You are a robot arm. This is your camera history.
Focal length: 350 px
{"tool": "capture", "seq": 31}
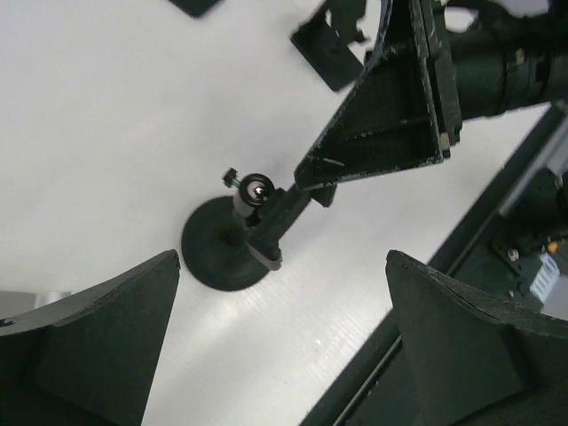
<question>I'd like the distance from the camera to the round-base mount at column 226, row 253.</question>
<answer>around 15 in</answer>
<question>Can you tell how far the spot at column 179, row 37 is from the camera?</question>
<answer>around 19 in</answer>
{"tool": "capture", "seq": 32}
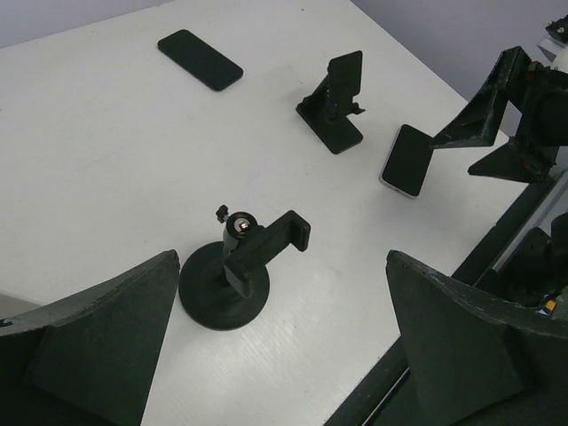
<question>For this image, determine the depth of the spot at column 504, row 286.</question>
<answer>around 21 in</answer>
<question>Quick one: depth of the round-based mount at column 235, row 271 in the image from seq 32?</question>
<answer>around 10 in</answer>
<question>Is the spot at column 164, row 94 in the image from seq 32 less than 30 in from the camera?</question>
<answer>yes</answer>
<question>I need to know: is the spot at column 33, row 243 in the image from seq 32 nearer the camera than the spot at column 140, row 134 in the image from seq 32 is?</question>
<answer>yes</answer>
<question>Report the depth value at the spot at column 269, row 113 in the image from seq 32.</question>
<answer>around 23 in</answer>
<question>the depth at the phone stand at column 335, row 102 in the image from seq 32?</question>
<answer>around 21 in</answer>
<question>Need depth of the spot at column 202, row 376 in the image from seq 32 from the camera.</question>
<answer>around 15 in</answer>
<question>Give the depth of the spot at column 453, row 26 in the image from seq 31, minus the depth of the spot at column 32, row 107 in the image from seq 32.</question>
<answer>5 in</answer>
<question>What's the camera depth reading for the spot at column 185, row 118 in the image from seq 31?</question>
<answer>around 17 in</answer>
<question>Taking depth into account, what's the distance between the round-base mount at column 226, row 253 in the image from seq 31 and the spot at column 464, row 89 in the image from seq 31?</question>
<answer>around 11 in</answer>
